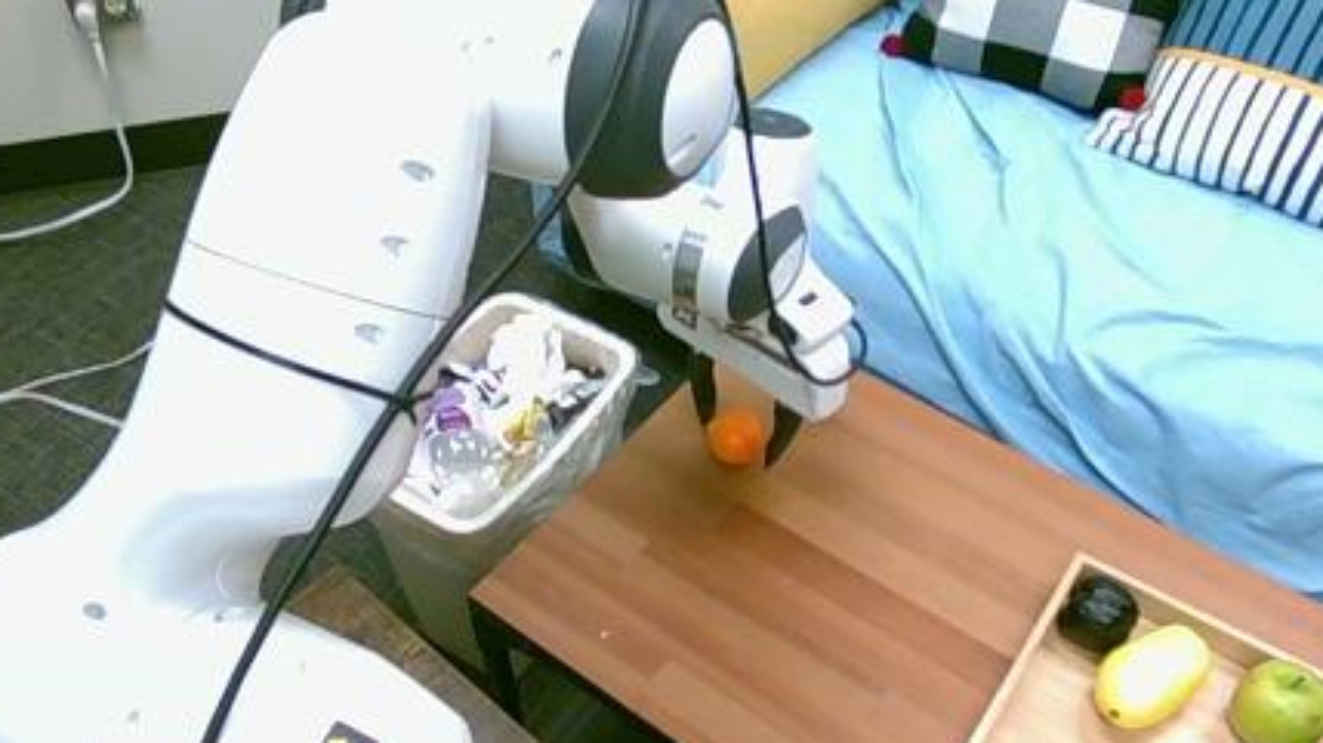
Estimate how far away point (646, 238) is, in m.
0.926
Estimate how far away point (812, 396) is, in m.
1.050
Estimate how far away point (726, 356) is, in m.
1.119
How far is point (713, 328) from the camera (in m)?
1.114
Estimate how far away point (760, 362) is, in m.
1.087
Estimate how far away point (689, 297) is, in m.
0.933
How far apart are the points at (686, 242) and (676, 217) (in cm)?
2.1
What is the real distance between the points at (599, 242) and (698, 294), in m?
0.085
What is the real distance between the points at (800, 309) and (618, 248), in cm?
17.9
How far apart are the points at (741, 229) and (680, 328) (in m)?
0.254
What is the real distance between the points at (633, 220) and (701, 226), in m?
0.053
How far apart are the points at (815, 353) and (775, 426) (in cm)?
11.8
